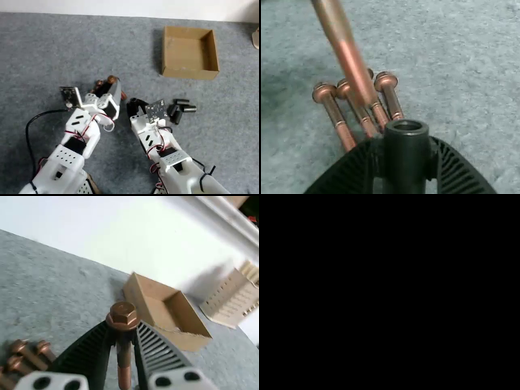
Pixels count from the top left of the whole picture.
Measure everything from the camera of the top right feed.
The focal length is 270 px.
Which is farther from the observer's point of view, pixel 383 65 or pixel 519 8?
pixel 519 8

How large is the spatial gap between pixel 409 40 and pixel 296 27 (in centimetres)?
13.4

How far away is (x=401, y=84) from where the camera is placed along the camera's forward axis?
0.797 feet

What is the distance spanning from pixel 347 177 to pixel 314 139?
4.50 inches

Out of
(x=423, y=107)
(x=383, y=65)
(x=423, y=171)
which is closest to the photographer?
(x=423, y=171)

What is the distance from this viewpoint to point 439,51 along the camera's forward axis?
0.27 m

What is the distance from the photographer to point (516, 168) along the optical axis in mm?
179

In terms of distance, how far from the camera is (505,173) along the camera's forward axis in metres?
0.18

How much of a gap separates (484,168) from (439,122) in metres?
0.05

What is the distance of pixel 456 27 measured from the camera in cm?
30.5

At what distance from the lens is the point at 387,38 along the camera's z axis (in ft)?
0.98

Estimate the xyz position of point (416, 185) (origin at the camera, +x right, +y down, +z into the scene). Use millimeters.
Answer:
(11, 38, 117)

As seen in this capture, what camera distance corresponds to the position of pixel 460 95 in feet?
0.75

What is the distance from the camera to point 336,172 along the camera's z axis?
10.0 centimetres

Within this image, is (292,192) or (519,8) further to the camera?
(519,8)

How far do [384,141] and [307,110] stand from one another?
0.13m

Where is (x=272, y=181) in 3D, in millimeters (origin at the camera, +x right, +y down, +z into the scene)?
(-75, 54, 184)

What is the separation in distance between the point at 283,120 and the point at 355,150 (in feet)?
0.42

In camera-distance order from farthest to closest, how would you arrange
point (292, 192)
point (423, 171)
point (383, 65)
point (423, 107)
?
point (383, 65), point (423, 107), point (292, 192), point (423, 171)

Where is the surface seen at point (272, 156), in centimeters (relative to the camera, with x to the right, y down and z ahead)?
(-8.0, 4.1, 19.7)

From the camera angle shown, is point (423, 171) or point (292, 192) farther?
point (292, 192)

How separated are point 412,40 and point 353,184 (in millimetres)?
219

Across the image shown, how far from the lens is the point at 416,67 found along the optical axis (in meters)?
0.26
